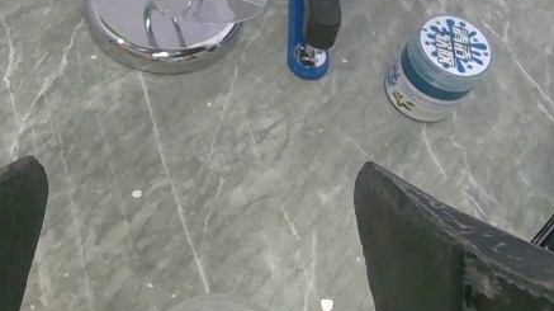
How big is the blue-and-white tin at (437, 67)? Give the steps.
Real span ≈ 9.0 cm
Endpoints: (398, 109), (476, 27)
Apparent span = √((476 - 398)² + (109 - 27)²) = 113 px
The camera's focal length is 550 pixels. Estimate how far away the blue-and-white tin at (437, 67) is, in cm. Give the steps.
Distance from the camera = focal length · real span / apparent span = 550 · 9.0 / 113 = 43.8 cm
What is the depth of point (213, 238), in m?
0.403
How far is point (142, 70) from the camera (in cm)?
46.8
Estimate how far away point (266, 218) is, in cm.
41.5
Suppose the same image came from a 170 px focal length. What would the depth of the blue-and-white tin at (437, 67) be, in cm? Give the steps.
Distance from the camera = focal length · real span / apparent span = 170 · 9.0 / 113 = 13.5 cm
